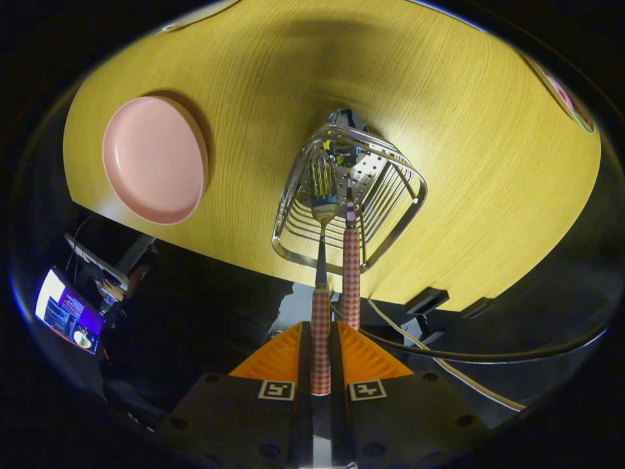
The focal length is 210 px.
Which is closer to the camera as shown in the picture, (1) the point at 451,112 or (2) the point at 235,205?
(1) the point at 451,112

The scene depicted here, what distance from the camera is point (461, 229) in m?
0.226

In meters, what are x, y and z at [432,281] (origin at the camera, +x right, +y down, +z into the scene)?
(0.198, 0.087, 0.305)

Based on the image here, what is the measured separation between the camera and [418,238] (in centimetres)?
24.7

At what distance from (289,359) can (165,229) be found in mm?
342

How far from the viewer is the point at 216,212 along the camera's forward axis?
0.879 ft

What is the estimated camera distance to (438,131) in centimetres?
15.2

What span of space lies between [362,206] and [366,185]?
28 mm

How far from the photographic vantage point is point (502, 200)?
0.596 feet

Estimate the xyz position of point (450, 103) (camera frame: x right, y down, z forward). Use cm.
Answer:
(12.2, -14.1, 12.7)

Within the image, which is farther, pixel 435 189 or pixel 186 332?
pixel 186 332

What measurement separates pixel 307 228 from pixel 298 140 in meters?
0.127

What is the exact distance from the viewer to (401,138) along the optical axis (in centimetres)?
16.7

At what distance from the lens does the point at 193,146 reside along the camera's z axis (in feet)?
0.630

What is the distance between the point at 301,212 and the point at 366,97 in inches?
6.41

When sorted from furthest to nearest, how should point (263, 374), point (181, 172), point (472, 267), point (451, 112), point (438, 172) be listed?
point (472, 267) → point (181, 172) → point (438, 172) → point (451, 112) → point (263, 374)

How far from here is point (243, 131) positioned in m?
0.185

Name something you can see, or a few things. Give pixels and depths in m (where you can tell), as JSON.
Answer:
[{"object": "fork", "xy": [321, 260]}, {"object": "wire cutlery holder", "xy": [371, 185]}, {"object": "spoon", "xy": [351, 260], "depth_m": 0.152}]
